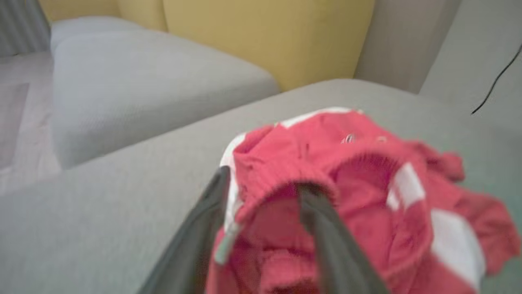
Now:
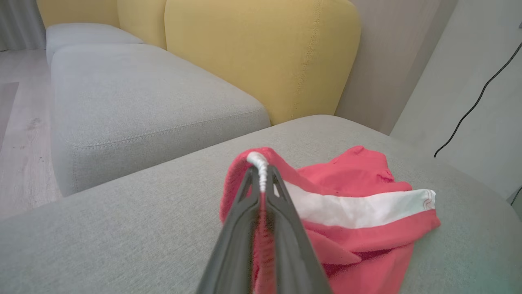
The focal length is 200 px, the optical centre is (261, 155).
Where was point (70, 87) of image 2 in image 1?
[69, 72]
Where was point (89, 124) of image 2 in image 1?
[86, 103]
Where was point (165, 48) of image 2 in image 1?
[167, 31]
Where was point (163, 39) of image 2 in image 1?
[164, 23]
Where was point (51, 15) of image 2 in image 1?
[54, 13]
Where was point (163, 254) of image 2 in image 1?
[153, 226]
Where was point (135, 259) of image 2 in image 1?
[119, 233]
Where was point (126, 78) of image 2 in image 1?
[124, 58]
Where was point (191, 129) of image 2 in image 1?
[194, 103]
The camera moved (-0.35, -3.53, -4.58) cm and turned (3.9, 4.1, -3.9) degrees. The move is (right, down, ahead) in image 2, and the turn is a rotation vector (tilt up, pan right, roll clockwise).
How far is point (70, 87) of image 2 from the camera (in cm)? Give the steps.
In image 1: (69, 72)
Lens distortion: too large to triangulate
Depth ≈ 54.8 cm
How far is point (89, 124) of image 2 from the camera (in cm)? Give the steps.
In image 1: (86, 103)
Lens distortion: too large to triangulate
Depth ≈ 41.1 cm
